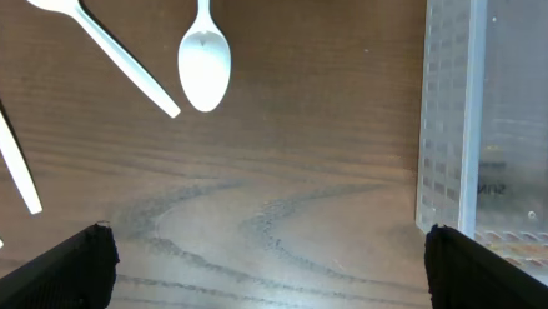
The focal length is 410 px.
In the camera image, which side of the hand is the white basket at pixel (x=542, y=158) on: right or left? right
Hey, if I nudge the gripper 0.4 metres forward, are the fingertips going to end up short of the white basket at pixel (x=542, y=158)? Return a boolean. false
